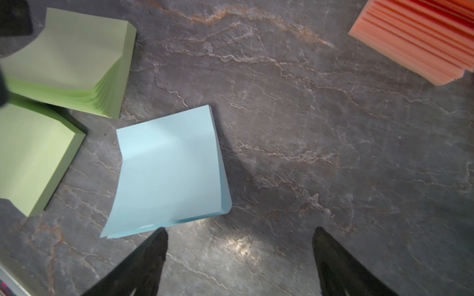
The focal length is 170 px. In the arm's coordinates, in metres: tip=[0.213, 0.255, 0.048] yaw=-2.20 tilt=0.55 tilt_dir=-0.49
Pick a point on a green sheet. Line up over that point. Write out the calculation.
Green sheet: at (42, 140)
Going straight down, the gripper lands at: (243, 215)
Offset right in the picture ≈ -0.168 m
Offset up in the picture ≈ 0.056 m
Picture right, in the arm's axes = (cos(yaw), sin(yaw)) = (cos(-2.20), sin(-2.20)) = (-0.589, -0.808)
Picture up, in the arm's axes = (-sin(yaw), cos(yaw)) = (0.808, -0.589)
Move = offset right * picture right + offset up * picture up = -0.168 * (-0.589, -0.808) + 0.056 * (0.808, -0.589) = (0.144, 0.103) m
New position = tip + move = (0.213, 0.255) + (0.144, 0.103) = (0.357, 0.358) m
Length of the move = sqrt(0.144^2 + 0.103^2) = 0.177 m
Lined up before the move (within 0.02 m)? 0.177 >= 0.02, so no
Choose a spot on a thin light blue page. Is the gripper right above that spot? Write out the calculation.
Thin light blue page: at (173, 187)
Going straight down, the gripper lands at: (243, 215)
Offset right in the picture ≈ -0.048 m
Offset up in the picture ≈ 0.023 m
Picture right, in the arm's axes = (cos(yaw), sin(yaw)) = (cos(-2.20), sin(-2.20)) = (-0.589, -0.808)
Picture up, in the arm's axes = (-sin(yaw), cos(yaw)) = (0.808, -0.589)
Move = offset right * picture right + offset up * picture up = -0.048 * (-0.589, -0.808) + 0.023 * (0.808, -0.589) = (0.047, 0.025) m
New position = tip + move = (0.213, 0.255) + (0.047, 0.025) = (0.260, 0.280) m
Length of the move = sqrt(0.047^2 + 0.025^2) = 0.053 m
Lined up (within 0.02 m)? 0.053 >= 0.02, so no
